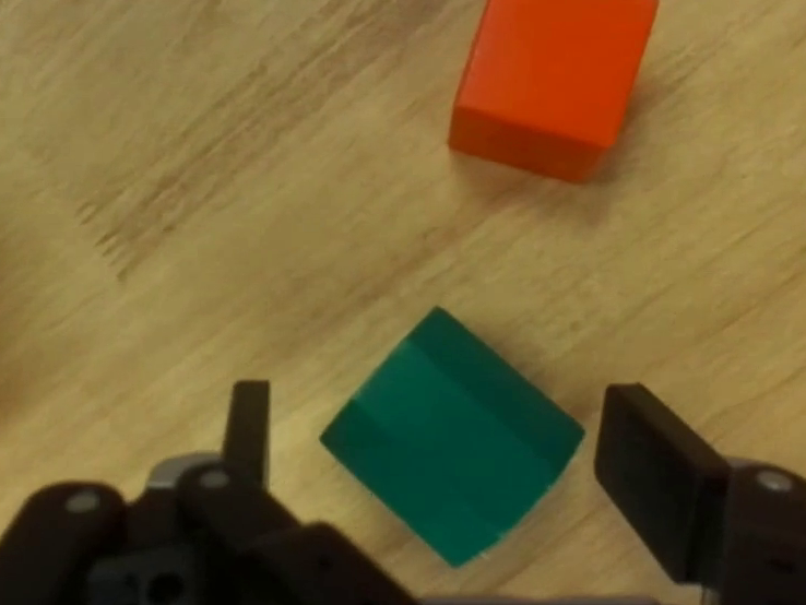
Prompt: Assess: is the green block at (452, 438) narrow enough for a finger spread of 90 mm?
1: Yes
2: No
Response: 1

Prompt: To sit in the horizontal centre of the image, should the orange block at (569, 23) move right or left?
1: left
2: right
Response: 1

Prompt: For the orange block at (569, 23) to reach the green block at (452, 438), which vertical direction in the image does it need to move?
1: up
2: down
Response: 2

